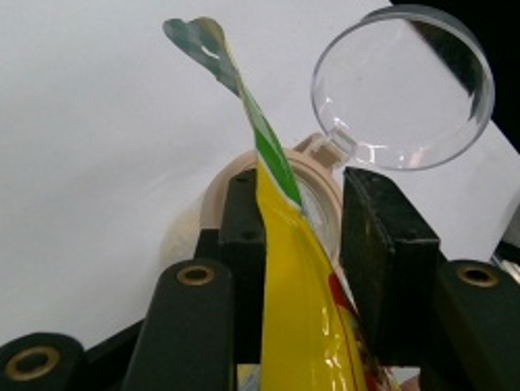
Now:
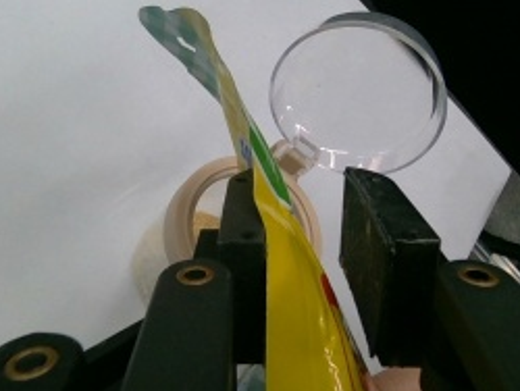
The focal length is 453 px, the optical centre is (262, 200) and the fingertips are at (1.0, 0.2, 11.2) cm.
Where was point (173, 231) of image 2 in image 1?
[209, 220]
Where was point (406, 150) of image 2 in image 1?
[448, 146]
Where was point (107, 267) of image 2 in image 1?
[135, 254]
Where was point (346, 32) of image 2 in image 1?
[393, 24]
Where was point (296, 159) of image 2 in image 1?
[332, 152]
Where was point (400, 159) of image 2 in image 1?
[441, 154]
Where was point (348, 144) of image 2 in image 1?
[388, 139]
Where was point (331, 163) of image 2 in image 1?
[371, 157]
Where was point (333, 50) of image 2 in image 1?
[378, 43]
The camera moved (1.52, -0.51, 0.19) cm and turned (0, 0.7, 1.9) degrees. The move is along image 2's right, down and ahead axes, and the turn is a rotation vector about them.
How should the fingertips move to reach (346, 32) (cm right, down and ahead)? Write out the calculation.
Same point in image 1: (393, 24)
Lens distortion: small
Corrected for the turn = (393, 24) rotated by (0, -0.7, -1.9) degrees = (381, 20)
Parallax in x = 381 - 346 = 35 px
Pixels from centre = 381 - 262 = 119 px
Depth = (focal length × move right - pixels from centre × move ahead) / parallax = (453 × 1.52 - 119 × 0.19) / 35 = (688.56 - 22.61) / 35 = 665.95 / 35 = 19.0 cm
Right of the camera = (x - centre x) × depth / focal length = (346 - 262) × 19.0 / 453 = 3.5 cm
Down from the camera = (y - centre y) × depth / focal length = (32 - 200) × 19.0 / 453 = -7.0 cm
Offset = (right, down, depth) - fingertips = (3.5, -7.0, 19.0) - (1.0, 0.2, 11.2) = (2.5, -7.2, 7.8) cm
Would closing now pinch that exact spot? no
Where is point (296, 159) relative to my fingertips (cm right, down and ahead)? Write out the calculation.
Same point in image 1: (332, 152)
Lens distortion: small
Corrected for the turn = (332, 152) rotated by (0, -0.7, -1.9) degrees = (325, 150)
Parallax in x = 325 - 296 = 29 px
Pixels from centre = 325 - 262 = 63 px
Depth = (focal length × move right - pixels from centre × move ahead) / parallax = (453 × 1.52 - 63 × 0.19) / 29 = (688.56 - 11.97) / 29 = 676.59 / 29 = 23.3 cm
Right of the camera = (x - centre x) × depth / focal length = (296 - 262) × 23.3 / 453 = 1.7 cm
Down from the camera = (y - centre y) × depth / focal length = (159 - 200) × 23.3 / 453 = -2.1 cm
Offset = (right, down, depth) - fingertips = (1.7, -2.1, 23.3) - (1.0, 0.2, 11.2) = (0.7, -2.3, 12.1) cm
Would closing now pinch that exact spot? no
